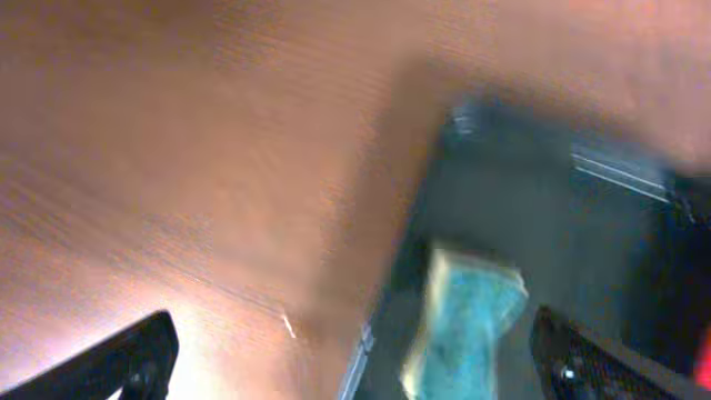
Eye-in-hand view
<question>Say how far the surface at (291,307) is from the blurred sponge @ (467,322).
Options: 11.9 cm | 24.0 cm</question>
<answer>11.9 cm</answer>
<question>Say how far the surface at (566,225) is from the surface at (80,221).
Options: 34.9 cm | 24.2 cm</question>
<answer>34.9 cm</answer>
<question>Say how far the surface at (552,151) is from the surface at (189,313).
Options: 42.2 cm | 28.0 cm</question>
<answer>28.0 cm</answer>
